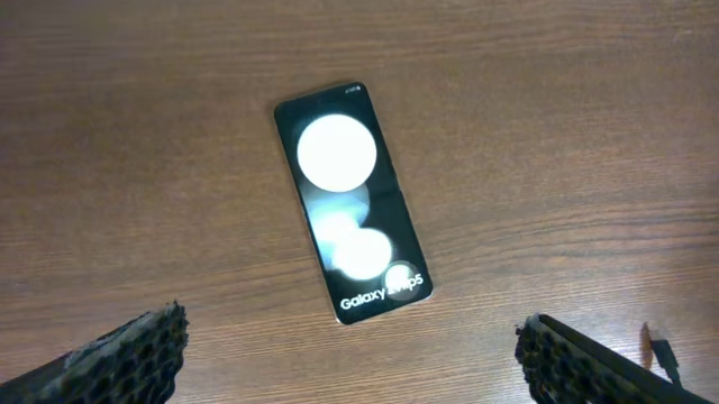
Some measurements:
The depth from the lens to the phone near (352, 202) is twenty-six centimetres.
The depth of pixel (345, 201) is twenty-six centimetres.
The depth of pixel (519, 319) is twenty-six centimetres.
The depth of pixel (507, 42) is twenty-nine centimetres.
